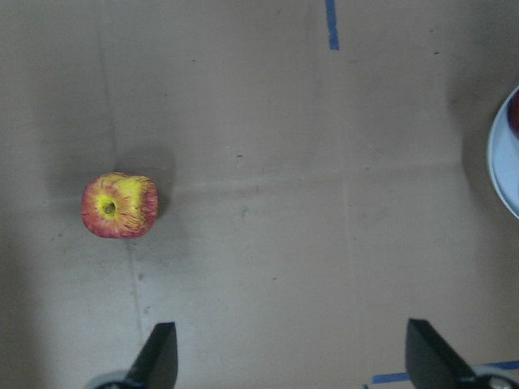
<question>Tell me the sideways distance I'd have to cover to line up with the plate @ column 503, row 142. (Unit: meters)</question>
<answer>That's 0.248 metres right.</answer>
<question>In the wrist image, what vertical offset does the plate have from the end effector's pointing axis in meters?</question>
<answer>0.092 metres up in the wrist view.</answer>
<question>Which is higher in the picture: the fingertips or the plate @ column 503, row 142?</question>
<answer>The plate @ column 503, row 142 is higher in the picture.</answer>
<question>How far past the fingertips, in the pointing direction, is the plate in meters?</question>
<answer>The plate is 0.250 metres ahead.</answer>
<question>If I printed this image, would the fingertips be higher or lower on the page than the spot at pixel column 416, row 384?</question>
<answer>In the image, the fingertips appear higher than the spot at pixel column 416, row 384.</answer>
